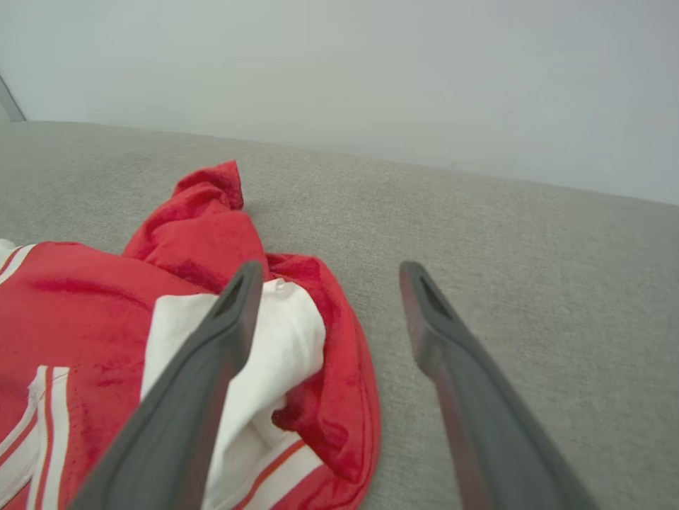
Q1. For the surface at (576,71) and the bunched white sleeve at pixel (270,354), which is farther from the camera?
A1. surface at (576,71)

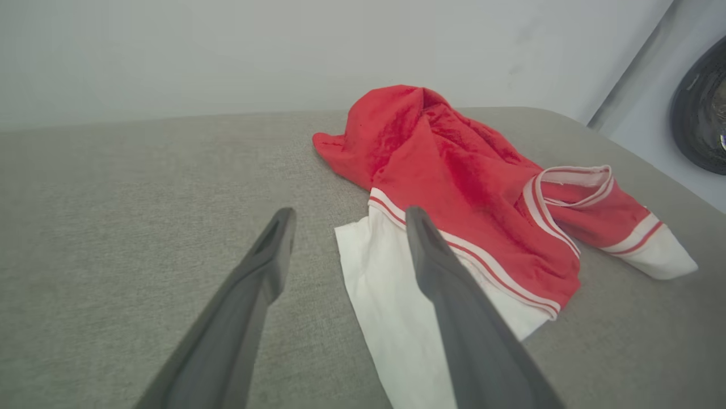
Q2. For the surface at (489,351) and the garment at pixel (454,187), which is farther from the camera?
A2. garment at pixel (454,187)

